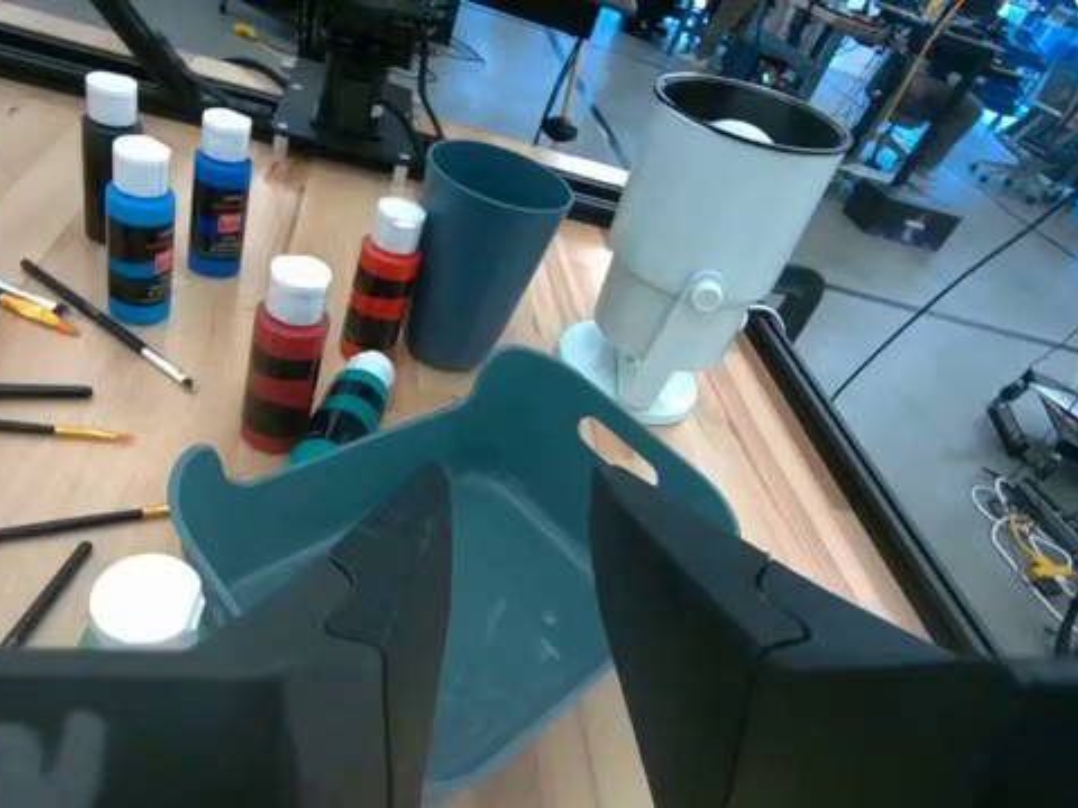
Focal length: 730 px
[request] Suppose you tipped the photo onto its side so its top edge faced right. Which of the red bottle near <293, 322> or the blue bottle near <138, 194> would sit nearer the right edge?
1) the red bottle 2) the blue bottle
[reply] 2
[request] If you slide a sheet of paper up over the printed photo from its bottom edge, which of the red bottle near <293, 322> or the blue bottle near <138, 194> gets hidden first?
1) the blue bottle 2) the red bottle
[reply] 2
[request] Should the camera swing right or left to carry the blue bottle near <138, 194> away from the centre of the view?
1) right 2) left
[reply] 1
